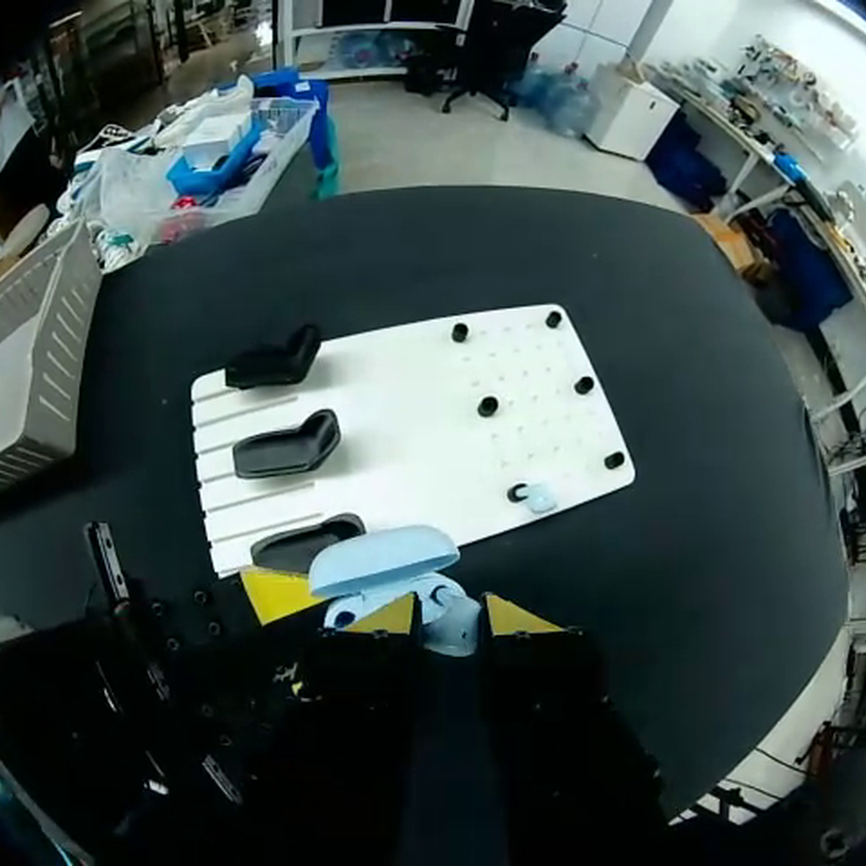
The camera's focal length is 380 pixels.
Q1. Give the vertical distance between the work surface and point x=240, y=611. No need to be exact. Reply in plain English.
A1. It's 11 cm up.

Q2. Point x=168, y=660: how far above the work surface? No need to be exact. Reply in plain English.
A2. Its height is 11 cm.

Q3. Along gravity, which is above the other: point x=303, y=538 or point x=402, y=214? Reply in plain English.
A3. It's point x=303, y=538.

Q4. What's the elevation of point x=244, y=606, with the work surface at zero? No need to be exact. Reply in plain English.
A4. Its height is 11 cm.

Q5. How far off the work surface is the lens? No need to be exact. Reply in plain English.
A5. The camera is at 24 cm.

